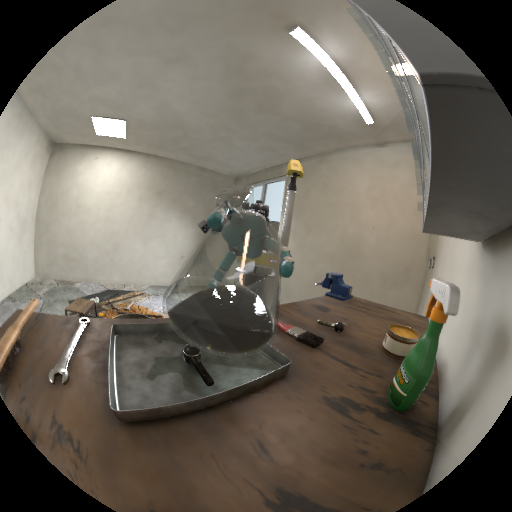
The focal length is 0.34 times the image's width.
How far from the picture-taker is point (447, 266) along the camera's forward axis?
41.6 centimetres

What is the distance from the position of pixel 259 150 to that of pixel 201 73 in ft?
5.22

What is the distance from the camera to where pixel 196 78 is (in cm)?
94.2

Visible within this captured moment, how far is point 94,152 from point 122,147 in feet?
1.95

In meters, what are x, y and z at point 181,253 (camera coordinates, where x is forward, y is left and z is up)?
(3.345, 1.510, 0.051)

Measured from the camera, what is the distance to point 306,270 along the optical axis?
7.435 ft

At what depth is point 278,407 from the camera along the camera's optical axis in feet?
0.63

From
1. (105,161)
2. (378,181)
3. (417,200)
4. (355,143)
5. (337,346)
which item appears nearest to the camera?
(337,346)

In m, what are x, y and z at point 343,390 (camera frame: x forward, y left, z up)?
(0.222, -0.157, -0.241)

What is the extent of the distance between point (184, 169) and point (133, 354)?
143.17 inches

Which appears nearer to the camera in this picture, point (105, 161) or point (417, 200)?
point (417, 200)

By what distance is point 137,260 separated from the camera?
2.79m

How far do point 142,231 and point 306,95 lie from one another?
3.25 meters

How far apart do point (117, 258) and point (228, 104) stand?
303.3 centimetres

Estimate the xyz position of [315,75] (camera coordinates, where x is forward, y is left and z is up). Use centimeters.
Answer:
(81.2, -47.8, 144.9)

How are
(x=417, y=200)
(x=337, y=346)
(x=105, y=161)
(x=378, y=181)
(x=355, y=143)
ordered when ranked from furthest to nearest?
(x=105, y=161), (x=355, y=143), (x=378, y=181), (x=417, y=200), (x=337, y=346)

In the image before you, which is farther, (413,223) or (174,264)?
(174,264)

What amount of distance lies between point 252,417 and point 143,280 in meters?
3.51

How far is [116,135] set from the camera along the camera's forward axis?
167.7cm

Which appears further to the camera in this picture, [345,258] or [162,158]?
[162,158]

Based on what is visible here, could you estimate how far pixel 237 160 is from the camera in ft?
9.33

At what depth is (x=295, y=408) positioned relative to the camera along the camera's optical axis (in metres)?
0.19

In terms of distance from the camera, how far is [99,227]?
222.8 centimetres
